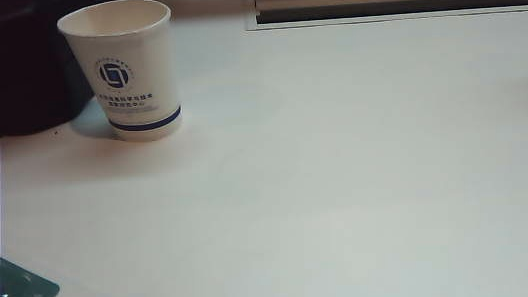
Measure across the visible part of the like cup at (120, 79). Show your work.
Physical span ≈ 10.2 cm
Edge pixels: (112, 1), (127, 139)
Span in pixels = √((127 − 112)² + (139 − 1)²) = 139 px
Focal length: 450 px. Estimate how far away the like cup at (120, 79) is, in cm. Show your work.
Depth = focal length × physical span / span in pixels = 450 × 10.2 / 139 = 33.0 cm
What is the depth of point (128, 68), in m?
0.308
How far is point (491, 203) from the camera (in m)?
0.289
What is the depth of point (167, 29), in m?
0.317
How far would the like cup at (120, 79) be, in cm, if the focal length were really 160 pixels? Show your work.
Depth = focal length × physical span / span in pixels = 160 × 10.2 / 139 = 11.7 cm
